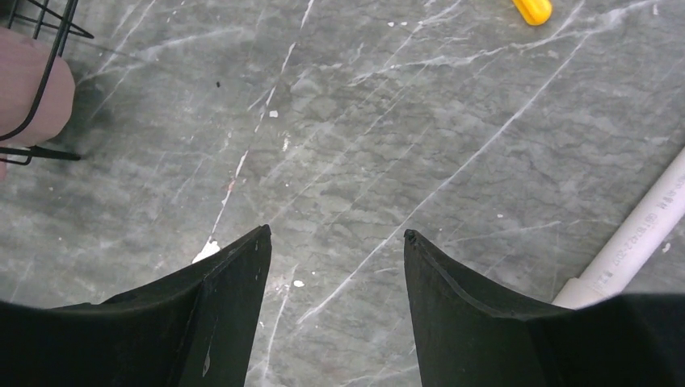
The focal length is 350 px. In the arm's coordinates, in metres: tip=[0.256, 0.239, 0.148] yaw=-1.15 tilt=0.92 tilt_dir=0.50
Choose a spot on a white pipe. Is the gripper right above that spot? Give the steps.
White pipe: at (640, 234)
Spot straight below the gripper: (360, 221)
Error right in the picture ≈ 0.202 m
Error up in the picture ≈ -0.007 m
Picture right, in the arm's axes = (cos(yaw), sin(yaw)) = (cos(-1.15), sin(-1.15)) = (0.408, -0.913)
Picture up, in the arm's axes = (-sin(yaw), cos(yaw)) = (0.913, 0.408)
Move = error right · picture right + error up · picture up = 0.202 · (0.408, -0.913) + (-0.007) · (0.913, 0.408) = (0.076, -0.187) m
New position = tip + move = (0.256, 0.239) + (0.076, -0.187) = (0.332, 0.052) m
Length of the move = √(0.076² + (-0.187)²) = 0.202 m
Lined up (within 0.02 m)? 0.202 ≥ 0.02, so no
